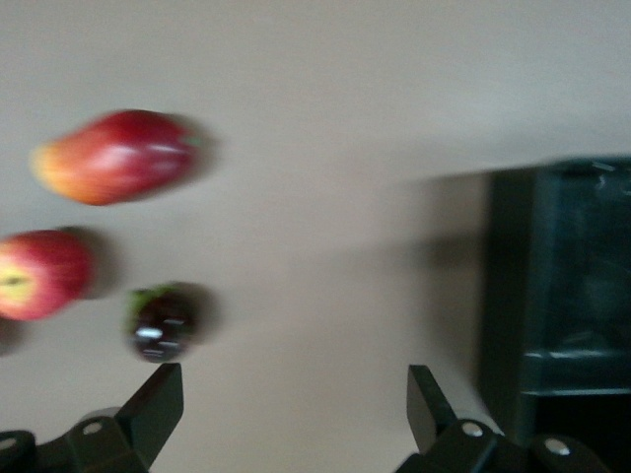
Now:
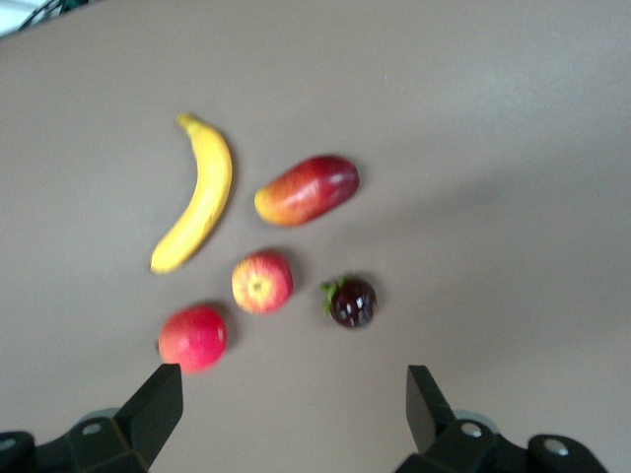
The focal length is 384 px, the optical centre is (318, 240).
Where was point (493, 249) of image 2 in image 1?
[377, 286]
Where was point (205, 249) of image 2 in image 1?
out of view
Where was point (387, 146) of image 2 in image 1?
[254, 117]
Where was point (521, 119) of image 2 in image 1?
[443, 117]
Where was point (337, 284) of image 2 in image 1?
[153, 295]
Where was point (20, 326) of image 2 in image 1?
out of view
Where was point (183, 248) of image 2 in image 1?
out of view
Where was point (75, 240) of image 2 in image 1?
out of view
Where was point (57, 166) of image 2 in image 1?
out of view
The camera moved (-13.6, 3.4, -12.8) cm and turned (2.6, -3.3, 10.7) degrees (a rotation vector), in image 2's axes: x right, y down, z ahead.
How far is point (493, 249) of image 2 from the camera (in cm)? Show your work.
In image 1: (377, 286)
Lens distortion: small
Corrected for the turn = (377, 286) rotated by (-2.6, 3.3, -10.7) degrees = (409, 290)
Shift in x = 409 - 493 = -84 px
Pixels from centre = 409 - 318 = 91 px
Depth = (focal length * move right - pixels from centre * move ahead) / shift = (384 * (-13.6) - 91 * (-12.8)) / (-84) = (-5222.4 - (-1164.8)) / (-84) = -4057.6 / (-84) = 48.3 cm
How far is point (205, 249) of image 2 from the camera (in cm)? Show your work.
In image 1: out of view, so can't triangulate
Depth: about 48.3 cm
